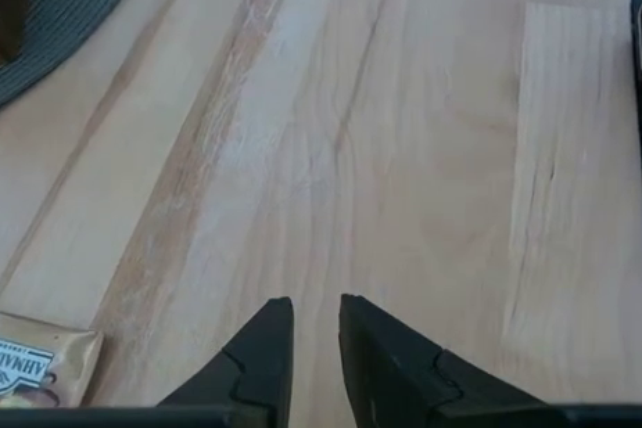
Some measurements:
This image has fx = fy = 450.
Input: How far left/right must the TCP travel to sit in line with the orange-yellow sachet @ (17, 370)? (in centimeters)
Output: 10.2 left
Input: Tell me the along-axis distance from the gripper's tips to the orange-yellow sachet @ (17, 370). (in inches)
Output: 1.5
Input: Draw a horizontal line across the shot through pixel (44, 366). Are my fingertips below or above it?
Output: above
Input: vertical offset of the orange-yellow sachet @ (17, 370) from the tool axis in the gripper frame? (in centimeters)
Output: 4.8 down
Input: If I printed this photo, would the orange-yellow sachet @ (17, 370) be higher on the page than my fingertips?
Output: no
